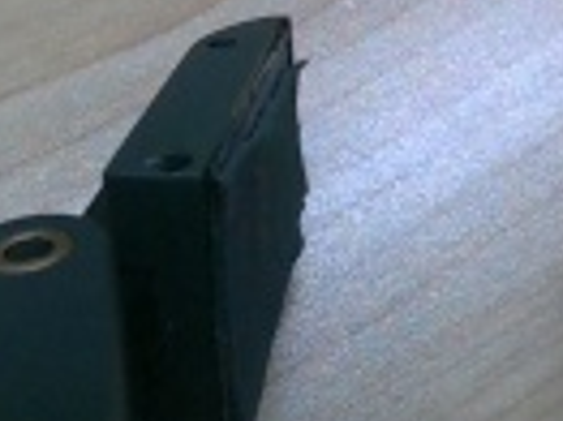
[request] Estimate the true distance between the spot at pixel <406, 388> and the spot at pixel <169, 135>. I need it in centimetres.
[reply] roughly 4.5cm
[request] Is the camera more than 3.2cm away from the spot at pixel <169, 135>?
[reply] yes
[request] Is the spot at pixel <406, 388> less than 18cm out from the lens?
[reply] yes
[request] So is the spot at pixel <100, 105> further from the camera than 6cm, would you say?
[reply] yes
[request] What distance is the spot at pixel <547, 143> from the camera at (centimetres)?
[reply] roughly 11.8cm
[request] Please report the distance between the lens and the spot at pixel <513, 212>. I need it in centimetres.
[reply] roughly 11.5cm
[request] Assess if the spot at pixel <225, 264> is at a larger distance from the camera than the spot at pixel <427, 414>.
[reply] no
